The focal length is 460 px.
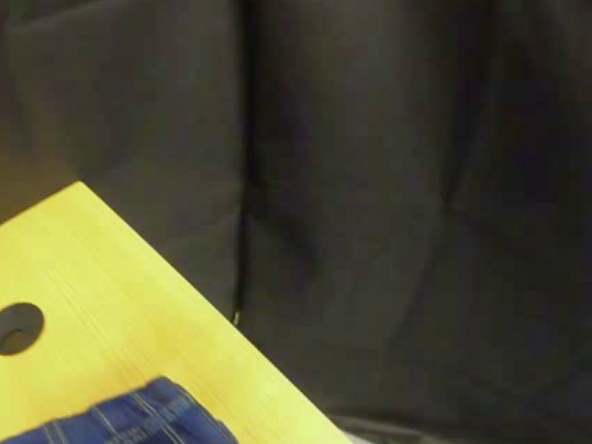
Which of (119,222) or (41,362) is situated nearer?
(41,362)

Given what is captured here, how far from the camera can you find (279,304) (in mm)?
762

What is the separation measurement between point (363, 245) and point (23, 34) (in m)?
0.496

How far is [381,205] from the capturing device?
0.577 metres

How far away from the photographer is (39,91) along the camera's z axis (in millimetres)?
328

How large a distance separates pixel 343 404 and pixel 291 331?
24.4 centimetres

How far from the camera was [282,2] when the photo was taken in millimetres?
453

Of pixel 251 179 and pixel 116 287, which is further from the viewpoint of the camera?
pixel 251 179

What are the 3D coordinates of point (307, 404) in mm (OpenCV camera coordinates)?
(15, 132, 277)

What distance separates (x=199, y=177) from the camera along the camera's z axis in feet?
1.852

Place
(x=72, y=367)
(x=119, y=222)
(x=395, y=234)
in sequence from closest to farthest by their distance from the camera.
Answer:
(x=72, y=367)
(x=119, y=222)
(x=395, y=234)

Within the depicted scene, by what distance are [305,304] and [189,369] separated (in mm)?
458

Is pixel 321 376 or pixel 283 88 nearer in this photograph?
pixel 283 88

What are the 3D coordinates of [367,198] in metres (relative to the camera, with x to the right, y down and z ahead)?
(0.094, -0.035, 0.578)

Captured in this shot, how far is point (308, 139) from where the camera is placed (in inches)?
21.96

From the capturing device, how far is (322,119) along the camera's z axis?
1.748 feet

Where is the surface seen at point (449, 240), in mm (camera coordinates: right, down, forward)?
(207, 19, 570)

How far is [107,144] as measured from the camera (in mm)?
423

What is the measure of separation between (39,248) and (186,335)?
0.587 ft

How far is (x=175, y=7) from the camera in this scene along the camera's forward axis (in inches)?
15.30

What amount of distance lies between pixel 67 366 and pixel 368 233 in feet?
1.429

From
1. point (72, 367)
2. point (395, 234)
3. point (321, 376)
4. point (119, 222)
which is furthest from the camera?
point (321, 376)

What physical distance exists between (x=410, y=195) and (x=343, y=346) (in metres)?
0.352
